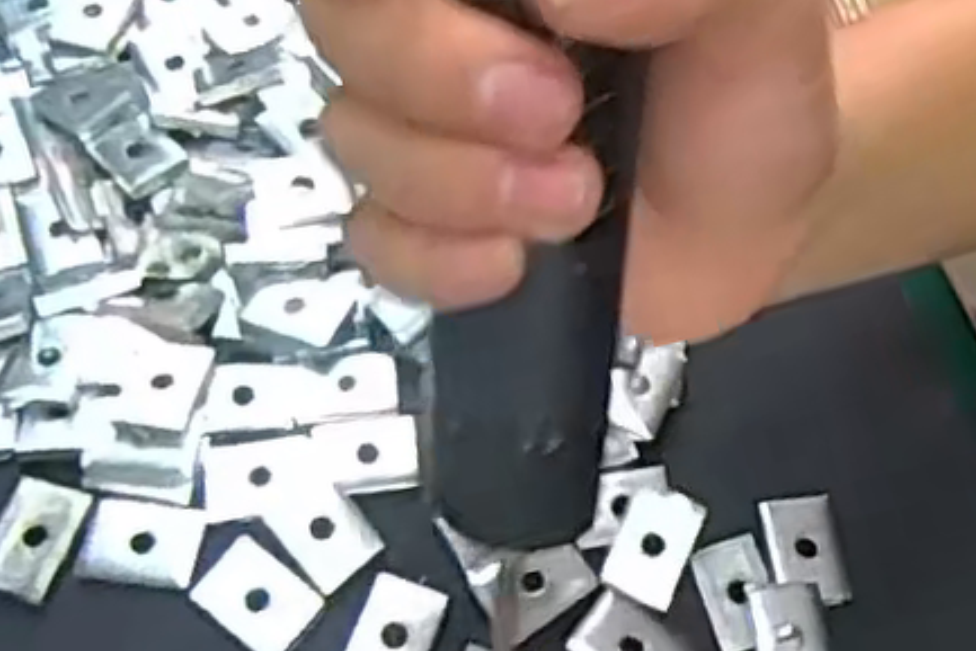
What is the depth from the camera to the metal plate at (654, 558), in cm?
34.0
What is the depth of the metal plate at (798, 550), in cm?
34.8
